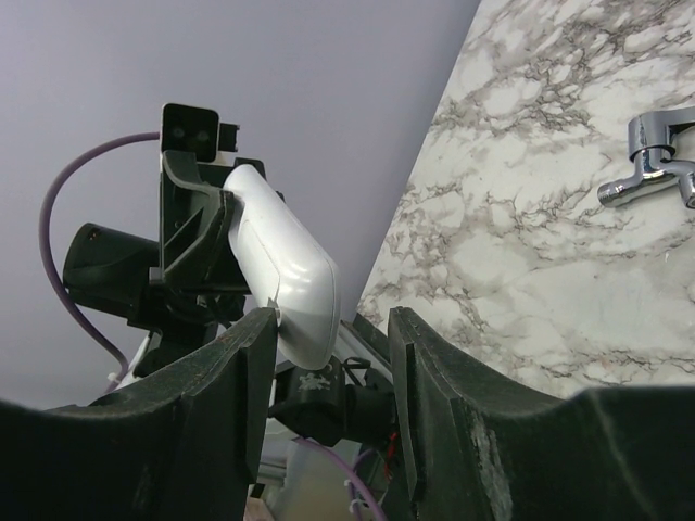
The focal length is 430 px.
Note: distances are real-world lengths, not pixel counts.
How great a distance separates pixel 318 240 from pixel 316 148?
0.518 feet

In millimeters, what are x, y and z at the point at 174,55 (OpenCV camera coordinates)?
(-266, -313, 639)

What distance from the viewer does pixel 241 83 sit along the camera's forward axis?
0.67m

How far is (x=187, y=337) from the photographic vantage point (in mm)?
375

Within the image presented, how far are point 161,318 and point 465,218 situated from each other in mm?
363

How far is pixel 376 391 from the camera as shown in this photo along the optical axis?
1.674 feet

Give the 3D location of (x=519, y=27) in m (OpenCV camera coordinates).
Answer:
(0.230, -0.320, 0.573)

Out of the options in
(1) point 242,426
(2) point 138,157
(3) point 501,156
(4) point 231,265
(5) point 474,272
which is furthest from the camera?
(2) point 138,157

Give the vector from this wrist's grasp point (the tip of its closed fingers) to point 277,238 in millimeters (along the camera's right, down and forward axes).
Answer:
(-23, -29, 19)

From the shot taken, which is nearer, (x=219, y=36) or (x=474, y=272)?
(x=474, y=272)

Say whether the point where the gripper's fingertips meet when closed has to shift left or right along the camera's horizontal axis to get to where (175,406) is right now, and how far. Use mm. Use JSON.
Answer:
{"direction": "left", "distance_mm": 21}

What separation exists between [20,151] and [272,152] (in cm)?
35.6

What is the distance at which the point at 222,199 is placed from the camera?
0.679 ft

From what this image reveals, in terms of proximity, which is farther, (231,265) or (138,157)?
(138,157)

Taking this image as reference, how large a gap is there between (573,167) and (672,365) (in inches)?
7.97

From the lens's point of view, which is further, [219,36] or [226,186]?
[219,36]

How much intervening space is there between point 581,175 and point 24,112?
0.71 m

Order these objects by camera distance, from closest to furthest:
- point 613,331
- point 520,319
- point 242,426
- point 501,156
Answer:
point 242,426 → point 613,331 → point 520,319 → point 501,156

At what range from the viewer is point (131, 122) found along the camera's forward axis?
634 millimetres

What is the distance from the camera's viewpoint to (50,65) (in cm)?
59.2

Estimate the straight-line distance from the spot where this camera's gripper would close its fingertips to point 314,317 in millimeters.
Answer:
7

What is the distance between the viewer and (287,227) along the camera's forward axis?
0.565 ft

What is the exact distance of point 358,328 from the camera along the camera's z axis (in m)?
0.74

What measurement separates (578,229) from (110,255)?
0.39m

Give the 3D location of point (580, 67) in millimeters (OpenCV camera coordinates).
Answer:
(237, -201, 434)

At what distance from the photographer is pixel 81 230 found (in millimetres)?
334

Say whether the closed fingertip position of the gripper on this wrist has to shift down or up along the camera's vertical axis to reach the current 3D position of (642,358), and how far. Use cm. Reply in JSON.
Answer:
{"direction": "down", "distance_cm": 4.4}
